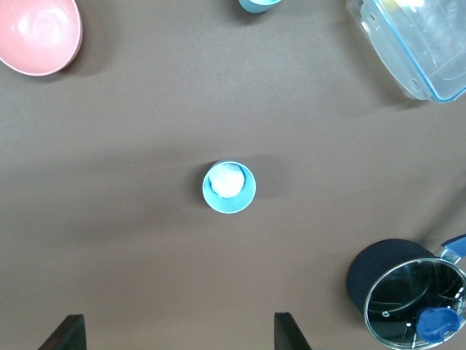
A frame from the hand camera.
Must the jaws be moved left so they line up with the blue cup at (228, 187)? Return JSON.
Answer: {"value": false}
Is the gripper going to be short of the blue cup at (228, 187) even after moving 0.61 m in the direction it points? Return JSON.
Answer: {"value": false}
